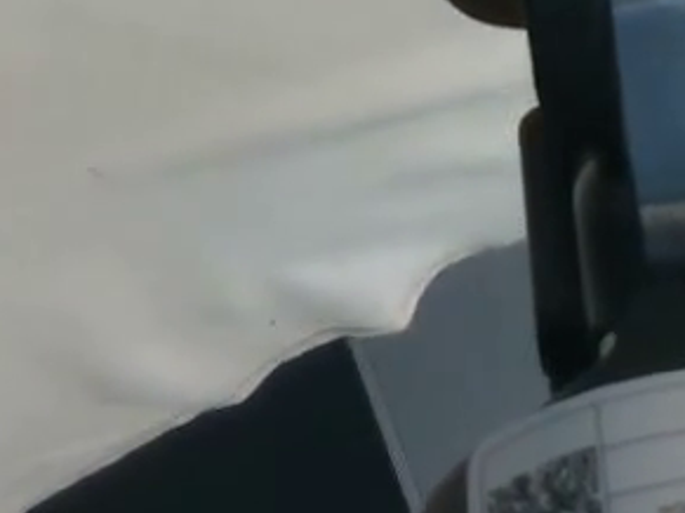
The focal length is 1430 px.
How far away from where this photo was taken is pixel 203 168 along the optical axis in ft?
1.832

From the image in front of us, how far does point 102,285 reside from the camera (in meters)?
0.649

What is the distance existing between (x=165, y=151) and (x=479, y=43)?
0.124 m

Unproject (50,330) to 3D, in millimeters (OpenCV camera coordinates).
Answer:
(-136, 34, 685)

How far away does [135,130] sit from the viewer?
505 mm

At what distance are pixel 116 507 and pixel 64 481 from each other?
1.563 ft

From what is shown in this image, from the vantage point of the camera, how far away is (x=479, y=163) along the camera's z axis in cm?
66.6

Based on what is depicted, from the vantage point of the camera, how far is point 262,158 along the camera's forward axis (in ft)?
1.875

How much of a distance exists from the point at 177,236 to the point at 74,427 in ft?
0.949

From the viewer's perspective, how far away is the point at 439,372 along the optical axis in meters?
1.597

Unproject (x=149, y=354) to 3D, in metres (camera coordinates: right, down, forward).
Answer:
(-0.103, 0.052, 0.781)

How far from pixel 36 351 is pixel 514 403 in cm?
90.2

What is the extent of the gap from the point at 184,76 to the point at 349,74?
71 mm

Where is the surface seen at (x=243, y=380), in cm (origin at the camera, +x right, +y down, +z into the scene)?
(-6.1, 7.7, 90.7)

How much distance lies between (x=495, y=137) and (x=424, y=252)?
0.490ft

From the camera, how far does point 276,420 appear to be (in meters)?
1.617

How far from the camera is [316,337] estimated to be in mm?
881

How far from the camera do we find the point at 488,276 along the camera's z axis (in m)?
1.555
